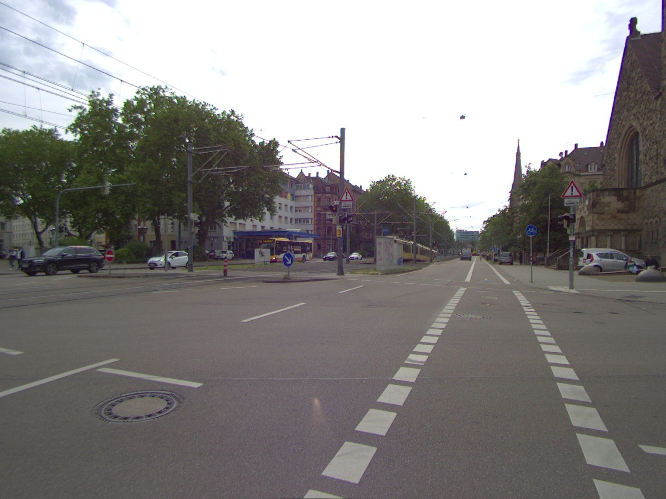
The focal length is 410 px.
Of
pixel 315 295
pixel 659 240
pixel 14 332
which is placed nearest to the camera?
pixel 14 332

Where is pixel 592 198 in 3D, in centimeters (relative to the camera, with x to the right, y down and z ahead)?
(2277, -424, 3674)

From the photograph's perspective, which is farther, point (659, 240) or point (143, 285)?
point (659, 240)

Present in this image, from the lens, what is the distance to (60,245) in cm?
3454

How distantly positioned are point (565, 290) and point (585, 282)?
14.4 feet

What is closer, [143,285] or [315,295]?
[315,295]

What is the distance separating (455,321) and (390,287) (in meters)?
6.78

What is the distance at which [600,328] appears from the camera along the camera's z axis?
7.98 metres

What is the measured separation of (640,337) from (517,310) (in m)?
3.03

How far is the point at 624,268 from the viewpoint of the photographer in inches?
1070

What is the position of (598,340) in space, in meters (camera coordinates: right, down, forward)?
(4.32, 1.42, 6.79)

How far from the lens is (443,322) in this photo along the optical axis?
8105 millimetres

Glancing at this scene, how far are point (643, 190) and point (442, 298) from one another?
32243 millimetres

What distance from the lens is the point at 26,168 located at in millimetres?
54345

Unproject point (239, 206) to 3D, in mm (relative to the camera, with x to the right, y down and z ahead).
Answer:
(-12013, -5301, 51990)

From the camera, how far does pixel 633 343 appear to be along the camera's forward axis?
6.67 meters

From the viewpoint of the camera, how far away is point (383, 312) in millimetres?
9511

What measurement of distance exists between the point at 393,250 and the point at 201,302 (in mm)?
19445

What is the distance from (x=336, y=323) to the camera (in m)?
7.85

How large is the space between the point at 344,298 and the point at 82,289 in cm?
825

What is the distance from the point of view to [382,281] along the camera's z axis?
17.5 metres

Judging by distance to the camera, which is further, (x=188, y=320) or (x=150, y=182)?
(x=150, y=182)

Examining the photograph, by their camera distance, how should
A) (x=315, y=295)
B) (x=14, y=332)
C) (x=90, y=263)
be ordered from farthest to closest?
1. (x=90, y=263)
2. (x=315, y=295)
3. (x=14, y=332)
